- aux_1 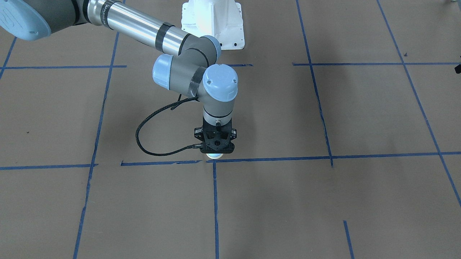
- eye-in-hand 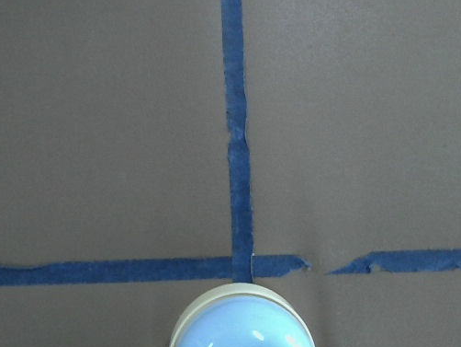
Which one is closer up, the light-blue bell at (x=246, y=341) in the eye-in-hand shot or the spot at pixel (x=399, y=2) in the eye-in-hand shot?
The light-blue bell at (x=246, y=341) in the eye-in-hand shot.
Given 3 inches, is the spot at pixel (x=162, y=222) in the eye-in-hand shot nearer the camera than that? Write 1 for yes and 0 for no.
0
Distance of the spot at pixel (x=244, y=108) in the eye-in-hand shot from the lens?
7.8 inches.
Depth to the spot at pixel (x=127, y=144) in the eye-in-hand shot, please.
7.6 inches.
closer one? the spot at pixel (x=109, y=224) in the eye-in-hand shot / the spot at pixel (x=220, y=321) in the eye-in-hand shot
The spot at pixel (x=220, y=321) in the eye-in-hand shot.
